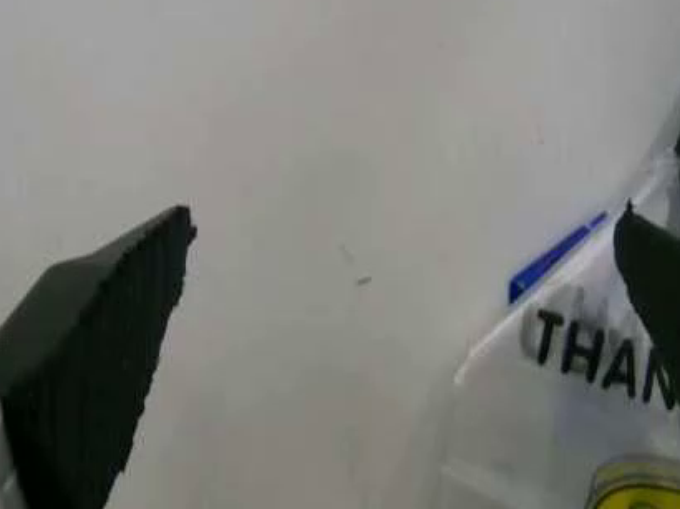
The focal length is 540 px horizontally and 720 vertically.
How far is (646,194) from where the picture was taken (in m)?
0.384

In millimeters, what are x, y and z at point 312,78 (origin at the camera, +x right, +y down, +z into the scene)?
(-19, -90, 365)

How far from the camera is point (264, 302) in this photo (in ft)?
1.278

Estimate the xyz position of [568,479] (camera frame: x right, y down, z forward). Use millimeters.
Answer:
(162, 120, 384)

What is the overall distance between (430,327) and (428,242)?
49mm

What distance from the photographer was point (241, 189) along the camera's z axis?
0.374 metres

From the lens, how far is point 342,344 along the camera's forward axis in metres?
0.400

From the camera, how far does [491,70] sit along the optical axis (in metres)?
0.374

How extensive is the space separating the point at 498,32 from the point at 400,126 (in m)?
0.084

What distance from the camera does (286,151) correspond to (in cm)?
37.2

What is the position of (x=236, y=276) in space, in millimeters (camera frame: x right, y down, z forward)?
(-73, 11, 385)

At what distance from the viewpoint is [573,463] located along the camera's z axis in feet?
1.257

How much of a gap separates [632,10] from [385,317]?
0.795ft

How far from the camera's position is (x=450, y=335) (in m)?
0.405

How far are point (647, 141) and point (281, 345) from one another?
0.963 feet

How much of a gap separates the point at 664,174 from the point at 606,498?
0.585 ft

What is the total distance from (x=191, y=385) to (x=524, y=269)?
0.253 meters

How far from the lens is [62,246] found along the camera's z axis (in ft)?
1.214
